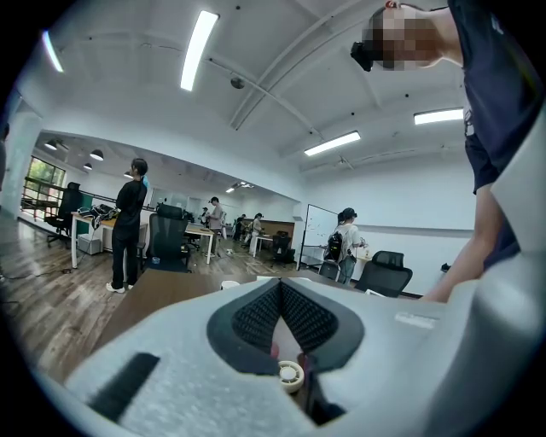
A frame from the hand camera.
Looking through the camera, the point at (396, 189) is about 230 cm away.
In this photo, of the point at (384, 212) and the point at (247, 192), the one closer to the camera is the point at (384, 212).
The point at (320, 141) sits 278 cm from the camera.
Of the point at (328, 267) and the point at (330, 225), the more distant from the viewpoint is the point at (330, 225).
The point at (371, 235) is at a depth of 268 cm.
